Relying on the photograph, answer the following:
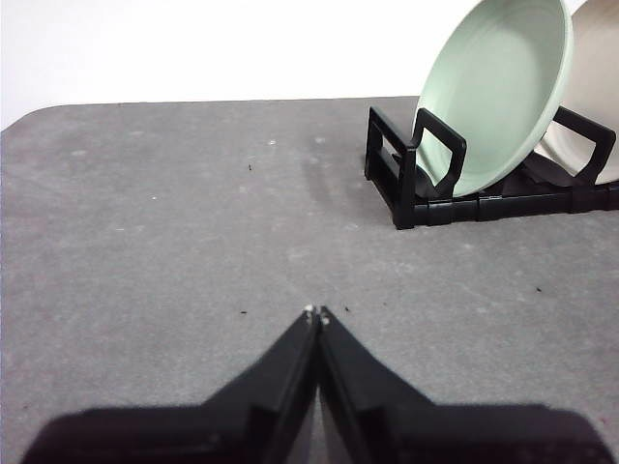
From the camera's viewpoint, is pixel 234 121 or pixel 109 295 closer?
pixel 109 295

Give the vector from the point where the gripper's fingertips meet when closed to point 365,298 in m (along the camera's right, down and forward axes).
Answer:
(0.035, 0.021, 0.185)

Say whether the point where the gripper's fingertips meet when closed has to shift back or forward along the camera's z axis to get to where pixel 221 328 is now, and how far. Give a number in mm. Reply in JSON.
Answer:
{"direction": "forward", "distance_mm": 158}

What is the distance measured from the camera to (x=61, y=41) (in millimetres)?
648

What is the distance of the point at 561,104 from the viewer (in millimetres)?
492

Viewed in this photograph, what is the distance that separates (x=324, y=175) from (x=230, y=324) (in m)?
0.244

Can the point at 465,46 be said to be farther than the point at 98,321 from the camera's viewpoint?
Yes

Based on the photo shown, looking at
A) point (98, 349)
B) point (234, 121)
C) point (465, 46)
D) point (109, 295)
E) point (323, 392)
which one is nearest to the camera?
point (323, 392)

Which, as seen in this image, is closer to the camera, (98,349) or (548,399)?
(548,399)

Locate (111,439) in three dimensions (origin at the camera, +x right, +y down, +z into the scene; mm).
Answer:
(-24, 25, 52)

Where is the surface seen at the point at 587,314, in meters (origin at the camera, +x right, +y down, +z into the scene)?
(0.186, 0.056, 0.303)

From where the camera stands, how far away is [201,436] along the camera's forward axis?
5.3 cm

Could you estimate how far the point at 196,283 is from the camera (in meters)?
0.328

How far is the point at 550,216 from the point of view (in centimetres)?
42.1

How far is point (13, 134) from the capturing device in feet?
1.919

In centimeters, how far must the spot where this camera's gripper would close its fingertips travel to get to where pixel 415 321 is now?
18.3

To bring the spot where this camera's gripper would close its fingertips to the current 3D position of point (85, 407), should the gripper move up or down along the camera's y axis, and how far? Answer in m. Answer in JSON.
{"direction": "down", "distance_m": 0.069}

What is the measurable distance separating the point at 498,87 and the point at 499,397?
293 millimetres

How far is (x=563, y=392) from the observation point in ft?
0.825

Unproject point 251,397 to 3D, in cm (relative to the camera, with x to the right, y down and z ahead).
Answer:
(-1.2, 3.0, 8.0)

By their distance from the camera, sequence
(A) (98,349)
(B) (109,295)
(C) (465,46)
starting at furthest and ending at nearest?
(C) (465,46)
(B) (109,295)
(A) (98,349)

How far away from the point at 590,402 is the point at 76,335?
31.0 centimetres

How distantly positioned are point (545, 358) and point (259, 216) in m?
0.258

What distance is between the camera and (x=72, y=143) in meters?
0.558

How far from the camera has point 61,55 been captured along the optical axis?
0.658 metres

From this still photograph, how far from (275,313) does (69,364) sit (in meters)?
0.128

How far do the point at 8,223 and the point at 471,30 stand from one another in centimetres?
48.0
